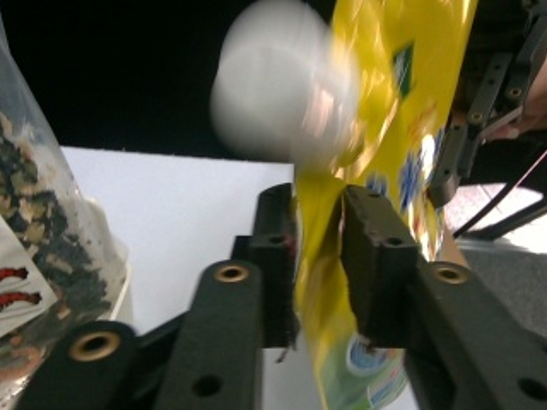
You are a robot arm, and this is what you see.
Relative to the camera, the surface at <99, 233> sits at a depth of 0.214 m.
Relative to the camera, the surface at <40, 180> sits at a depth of 0.176 m.
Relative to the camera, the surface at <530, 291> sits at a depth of 1.212 m.
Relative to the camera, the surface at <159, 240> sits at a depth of 0.336 m.
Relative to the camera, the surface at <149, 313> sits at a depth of 0.271 m.
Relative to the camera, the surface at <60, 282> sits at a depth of 0.196 m.
